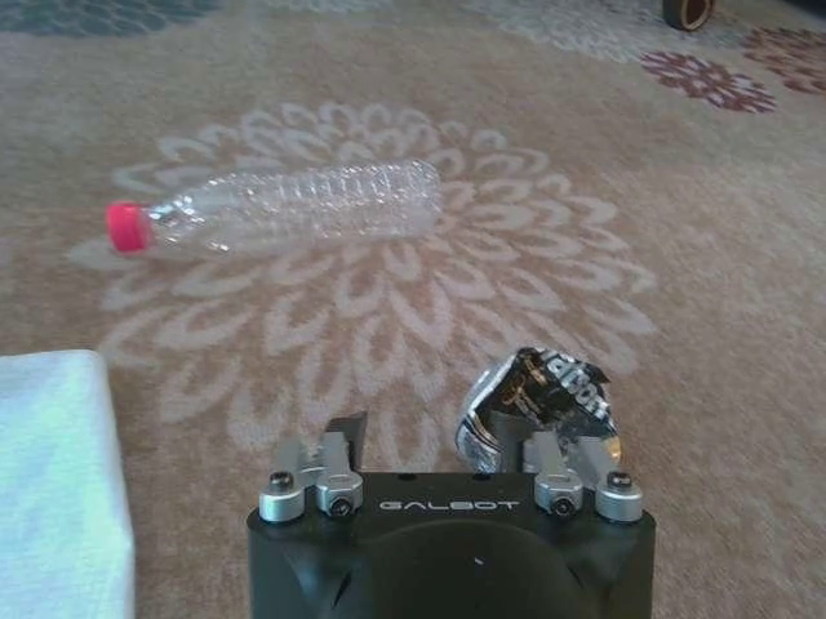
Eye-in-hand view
Of the two, the bottle and the crumpled wrapper, which one is farther back? Return JSON.
Answer: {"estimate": "bottle"}
Tell me the distance between the bottle and the crumpled wrapper. (Unit: millimeters) Return JSON.
Answer: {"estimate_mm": 219}
What's your best estimate of how long the bottle is in millimeters? Return JSON.
Answer: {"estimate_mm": 237}
